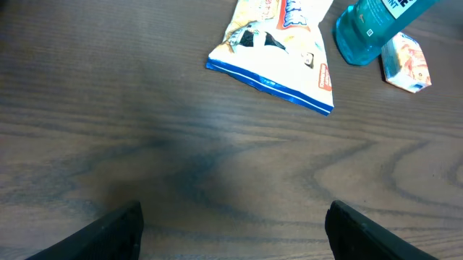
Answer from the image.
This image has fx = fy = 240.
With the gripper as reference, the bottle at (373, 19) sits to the right.
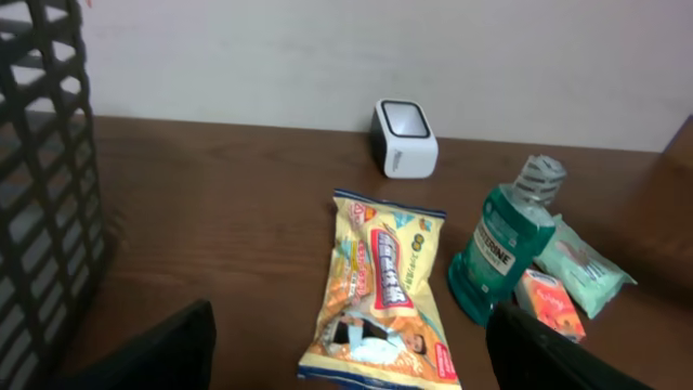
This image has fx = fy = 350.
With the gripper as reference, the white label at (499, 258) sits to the right.
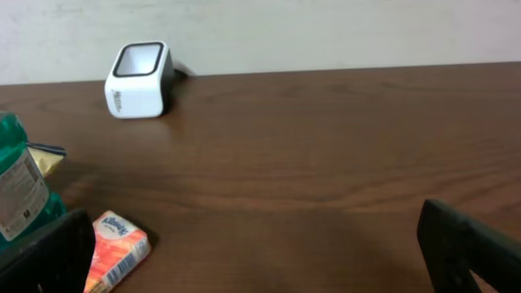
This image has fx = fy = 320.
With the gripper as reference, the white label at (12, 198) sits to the left.
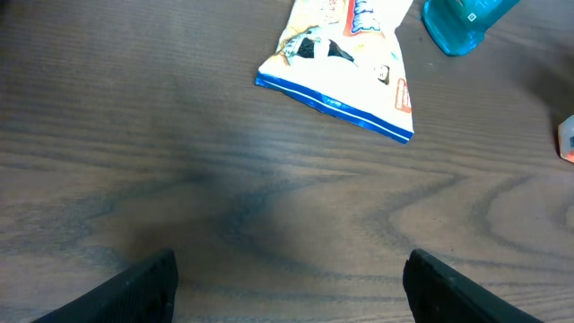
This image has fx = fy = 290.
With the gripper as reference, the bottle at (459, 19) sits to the right.
